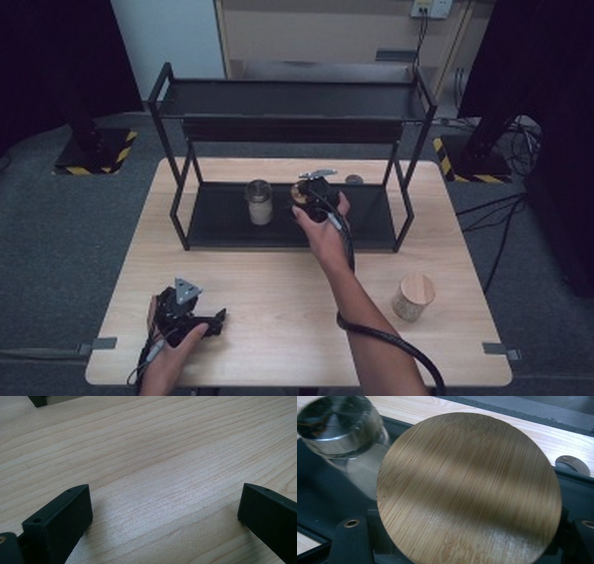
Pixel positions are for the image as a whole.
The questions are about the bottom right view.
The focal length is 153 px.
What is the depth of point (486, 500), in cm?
6.6
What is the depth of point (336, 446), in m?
0.105
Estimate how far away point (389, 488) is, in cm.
6.9
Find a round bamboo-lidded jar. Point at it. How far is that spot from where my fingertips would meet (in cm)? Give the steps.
Where the fingertips would meet: pixel (457, 491), depth ≈ 11.2 cm
Round bamboo-lidded jar: pixel (468, 490), depth ≈ 6.8 cm
Forward = object depth − fingertip depth = 6.8 − 11.2 = -4.4 cm
Right of the fingertips ≈ 0.2 cm
Down from the fingertips ≈ -0.4 cm
Distance = √(forward² + right² + down²) = √((-4.4)² + 0.2² + (-0.4)²) = 4.4 cm
